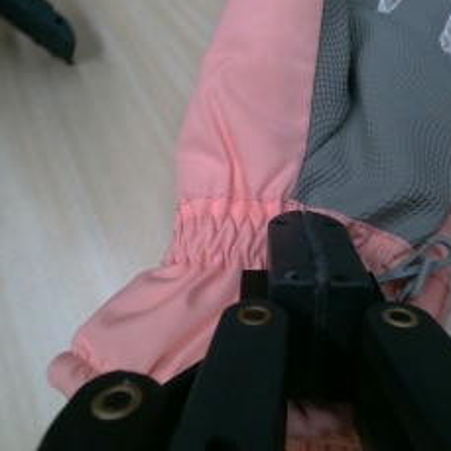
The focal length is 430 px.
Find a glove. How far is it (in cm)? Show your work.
Position in the image: (357, 111)
Opposite edges: (184, 129), (434, 249)
Apparent size = sqrt((434 - 184)^2 + (249 - 129)^2) = 277 px
Physical size ≈ 8.6 cm
Depth = focal length * physical size / apparent size = 430 * 8.6 / 277 = 13.4 cm
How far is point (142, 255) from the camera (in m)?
0.155
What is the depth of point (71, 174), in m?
0.176
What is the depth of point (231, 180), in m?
0.131
